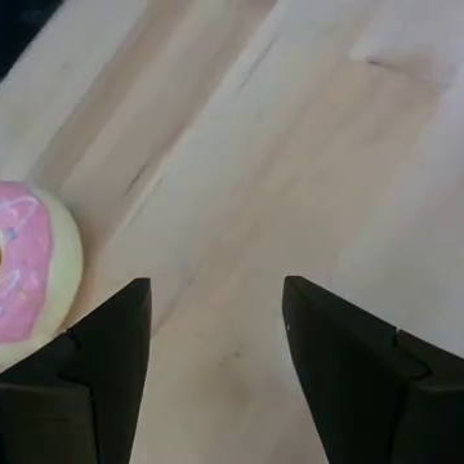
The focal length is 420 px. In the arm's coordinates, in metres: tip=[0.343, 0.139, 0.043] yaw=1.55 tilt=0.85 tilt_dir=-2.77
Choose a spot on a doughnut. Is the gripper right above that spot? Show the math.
Doughnut: at (0, 266)
Spot straight below the gripper: (276, 338)
Gap right in the picture: about -0.114 m
Gap up in the picture: about 0.034 m
Picture right, in the arm's axes = (cos(yaw), sin(yaw)) = (cos(1.55), sin(1.55)) = (0.021, 1.000)
Picture up, in the arm's axes = (-sin(yaw), cos(yaw)) = (-1.000, 0.021)
Move = gap right * picture right + gap up * picture up = -0.114 * (0.021, 1.000) + 0.034 * (-1.000, 0.021) = (-0.036, -0.113) m
New position = tip + move = (0.343, 0.139) + (-0.036, -0.113) = (0.307, 0.026) m
Length of the move = sqrt((-0.036)^2 + (-0.113)^2) = 0.119 m
Lined up (within 0.02 m)? 0.119 >= 0.02, so no
